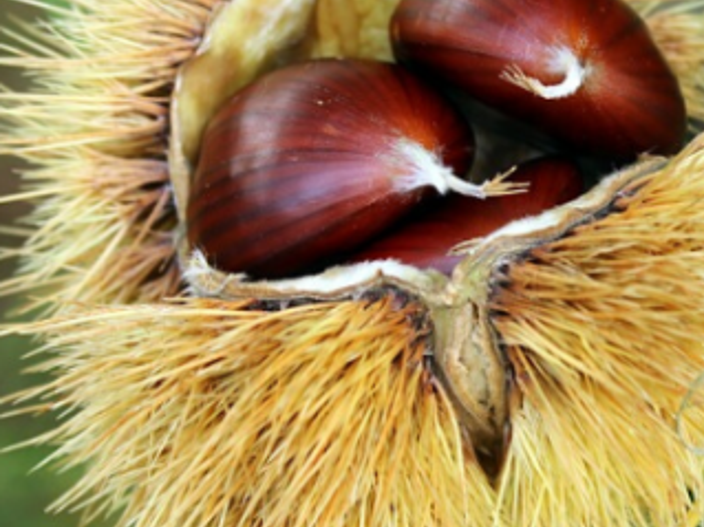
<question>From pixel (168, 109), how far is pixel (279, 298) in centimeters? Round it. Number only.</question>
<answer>3</answer>
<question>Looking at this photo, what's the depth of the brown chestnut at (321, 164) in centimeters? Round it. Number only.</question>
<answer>19</answer>
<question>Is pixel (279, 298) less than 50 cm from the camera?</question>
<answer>yep</answer>
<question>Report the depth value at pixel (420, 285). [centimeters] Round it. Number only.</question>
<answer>19</answer>
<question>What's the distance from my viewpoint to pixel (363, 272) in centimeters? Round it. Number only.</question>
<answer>19</answer>
